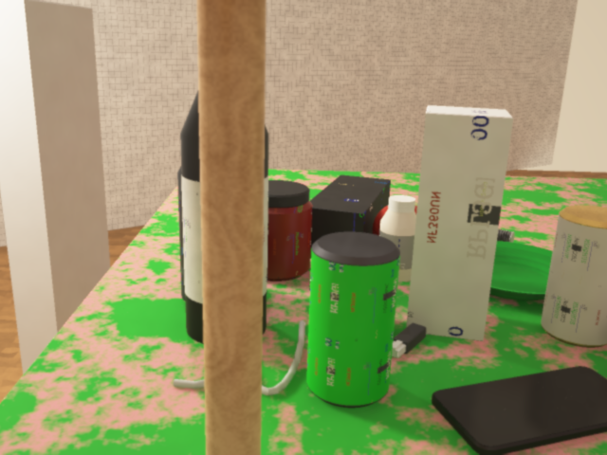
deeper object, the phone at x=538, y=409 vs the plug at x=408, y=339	plug
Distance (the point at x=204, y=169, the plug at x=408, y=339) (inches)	13.5
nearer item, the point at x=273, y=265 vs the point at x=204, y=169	point at x=204, y=169
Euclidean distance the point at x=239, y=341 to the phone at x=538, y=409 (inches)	11.2
